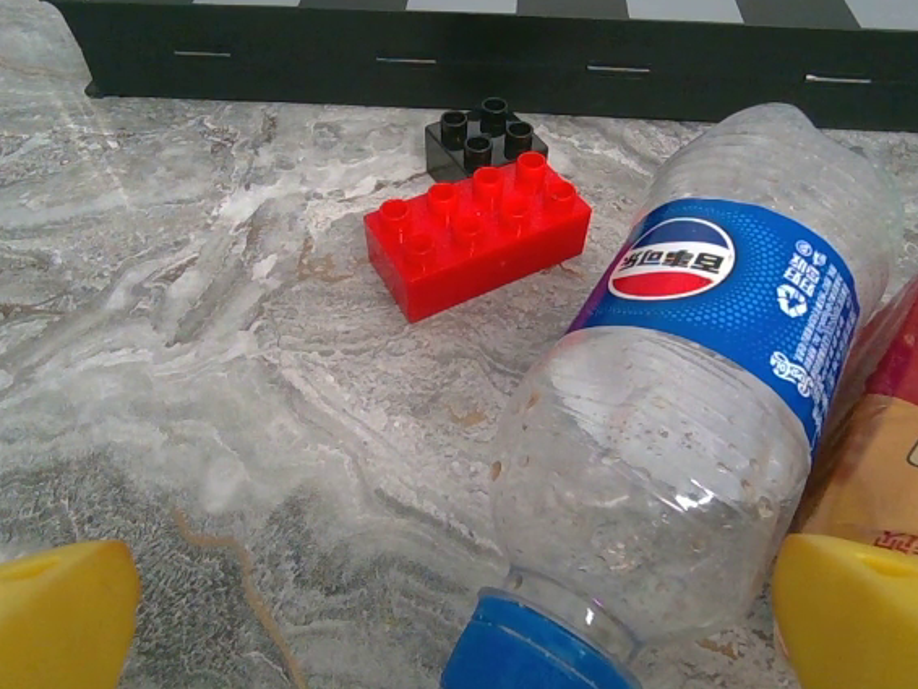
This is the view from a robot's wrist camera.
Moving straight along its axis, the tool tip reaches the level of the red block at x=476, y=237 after 11.0 centimeters.
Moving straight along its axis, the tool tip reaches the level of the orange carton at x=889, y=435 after 2.9 centimeters.
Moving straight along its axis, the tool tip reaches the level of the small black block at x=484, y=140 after 14.9 centimeters.
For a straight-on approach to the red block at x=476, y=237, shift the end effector 0.7 centimeters right and 1.8 centimeters up.
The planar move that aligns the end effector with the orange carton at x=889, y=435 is 8.0 centimeters right and 0.5 centimeters up.
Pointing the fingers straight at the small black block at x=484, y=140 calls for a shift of 1.1 centimeters right and 4.0 centimeters up.
